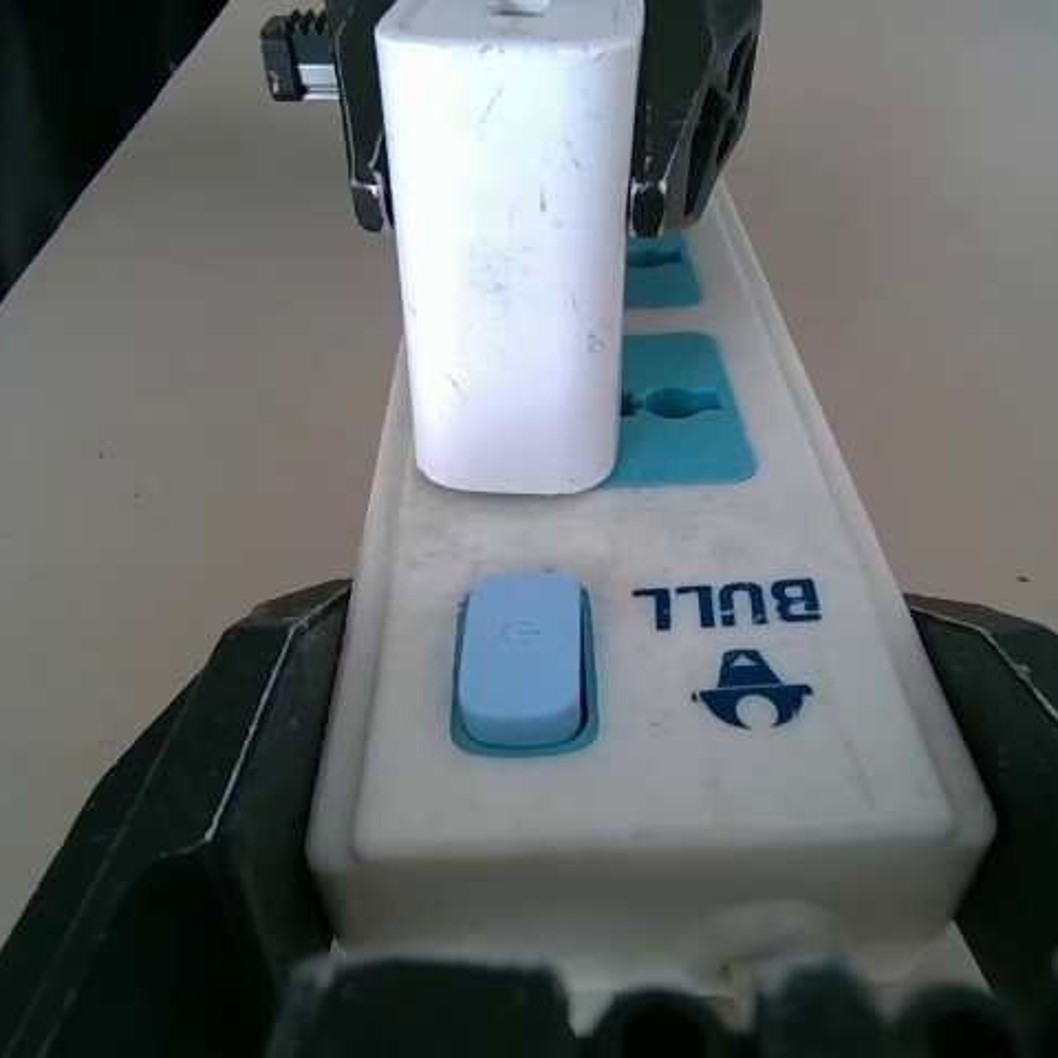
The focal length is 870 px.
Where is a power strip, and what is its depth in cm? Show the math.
Position in the image: (735, 660)
Edge pixels: (319, 789), (881, 550)
Apparent size = sqrt((881 - 319)^2 + (789 - 550)^2) = 611 px
Actual size ≈ 5.9 cm
Distance = focal length * actual size / apparent size = 870 * 5.9 / 611 = 8.4 cm
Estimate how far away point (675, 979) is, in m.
0.077
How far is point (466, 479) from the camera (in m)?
0.094
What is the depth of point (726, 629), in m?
0.082
